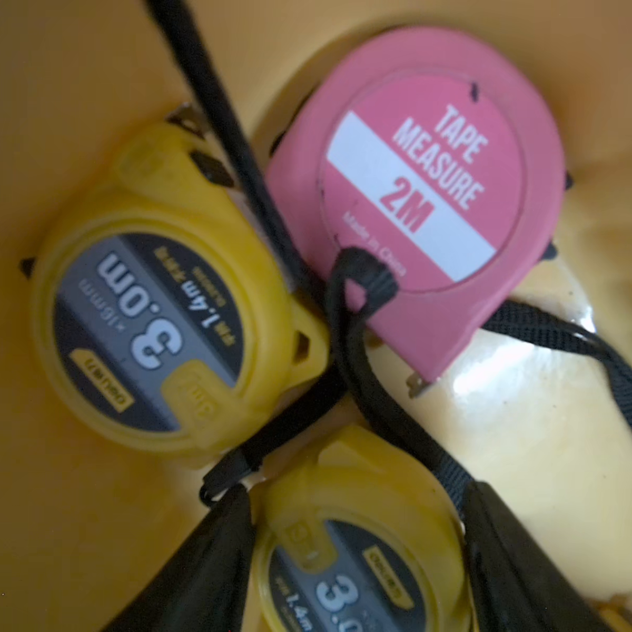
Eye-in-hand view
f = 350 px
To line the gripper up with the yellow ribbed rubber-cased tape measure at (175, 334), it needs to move 0.036 meters left.
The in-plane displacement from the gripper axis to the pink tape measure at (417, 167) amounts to 0.013 meters right and 0.079 meters up.
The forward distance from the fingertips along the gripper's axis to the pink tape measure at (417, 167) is 0.013 meters.
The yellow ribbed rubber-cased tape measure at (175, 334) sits 0.072 meters from the camera.
